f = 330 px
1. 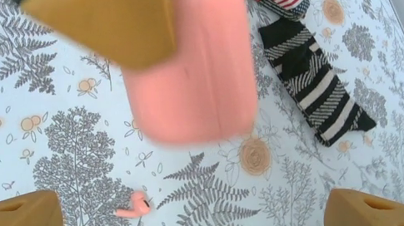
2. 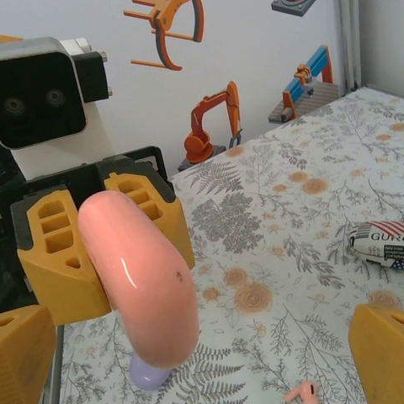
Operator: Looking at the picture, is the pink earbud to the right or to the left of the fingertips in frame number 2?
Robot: right
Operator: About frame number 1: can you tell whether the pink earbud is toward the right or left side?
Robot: left
